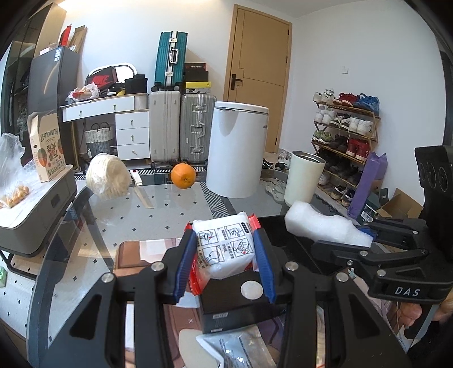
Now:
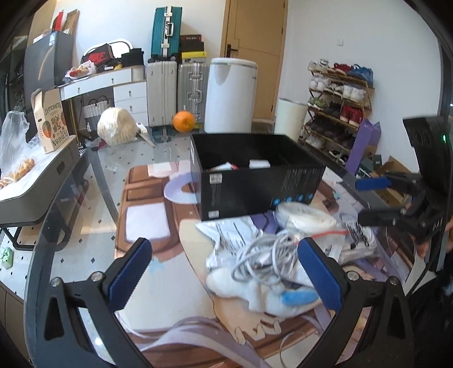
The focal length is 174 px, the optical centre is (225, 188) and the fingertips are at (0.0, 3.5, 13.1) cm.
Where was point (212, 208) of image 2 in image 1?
[215, 325]
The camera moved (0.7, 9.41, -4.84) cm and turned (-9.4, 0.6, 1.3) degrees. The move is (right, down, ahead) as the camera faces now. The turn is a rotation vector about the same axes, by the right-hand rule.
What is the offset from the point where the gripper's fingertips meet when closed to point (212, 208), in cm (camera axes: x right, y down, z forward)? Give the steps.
Match in image 1: (215, 325)
Lens distortion: too large to triangulate
Depth by eye ≈ 20.3 cm
Right of the camera = (x - centre x) × depth / focal length = (212 - 225) × 20.3 / 174 = -1.5 cm
Down from the camera = (y - centre y) × depth / focal length = (208 - 188) × 20.3 / 174 = 2.3 cm
Offset = (right, down, depth) - fingertips = (-1.5, 2.3, 20.3) - (0.0, 3.5, 13.1) = (-1.5, -1.2, 7.2) cm
If I closed now, would that point be between the fingertips? no
